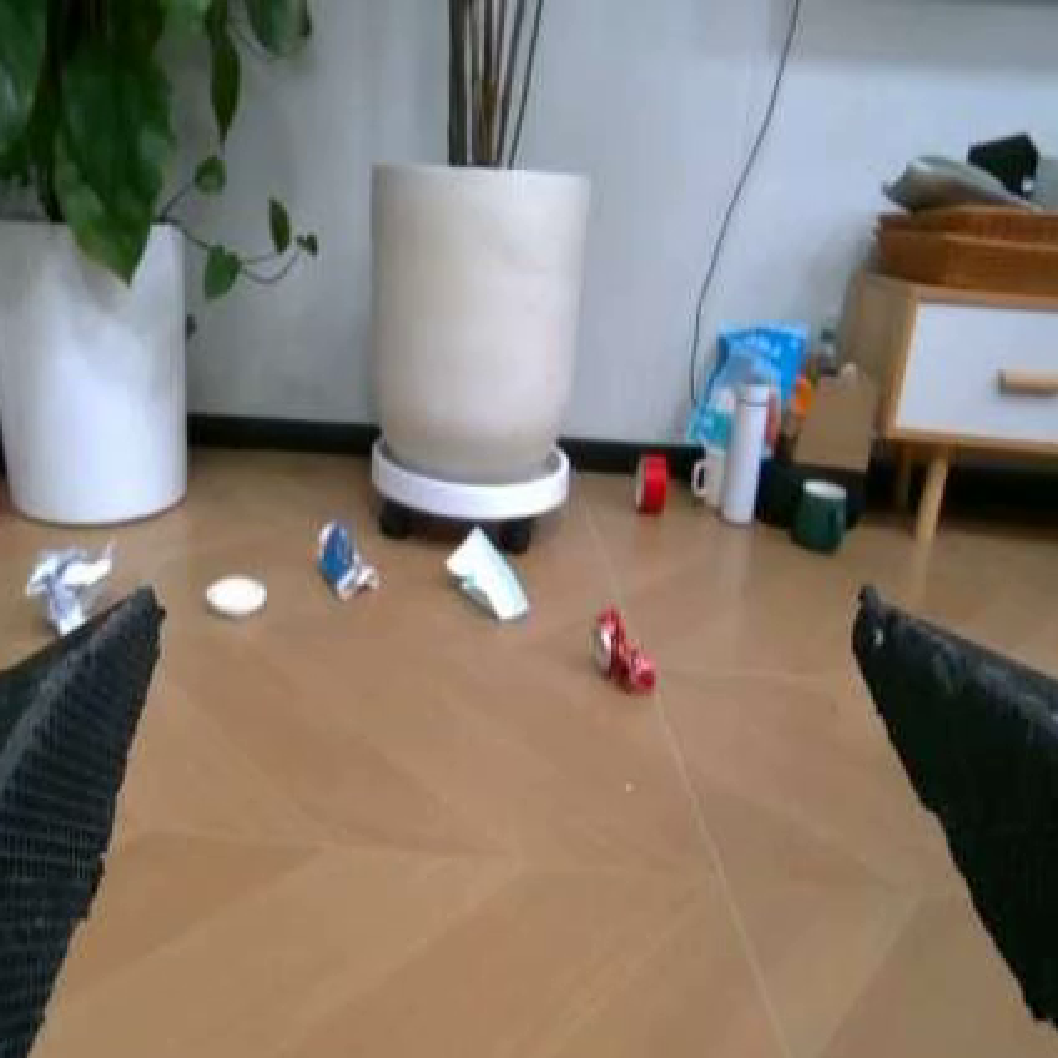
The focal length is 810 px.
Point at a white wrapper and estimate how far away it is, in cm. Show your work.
Position in the image: (485, 572)
Endpoints: (459, 547), (518, 618)
Apparent span = sqrt((518 - 459)**2 + (618 - 547)**2) = 92 px
True span ~ 15.0 cm
Distance from the camera = focal length * true span / apparent span = 810 * 15.0 / 92 = 132.1 cm
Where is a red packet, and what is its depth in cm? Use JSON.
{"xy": [627, 650], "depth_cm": 112.8}
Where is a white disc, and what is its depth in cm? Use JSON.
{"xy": [233, 592], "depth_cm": 127.1}
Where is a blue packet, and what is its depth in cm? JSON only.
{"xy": [343, 557], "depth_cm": 135.3}
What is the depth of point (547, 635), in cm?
125.0
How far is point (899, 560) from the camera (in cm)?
158.6
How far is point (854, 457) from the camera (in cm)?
164.1
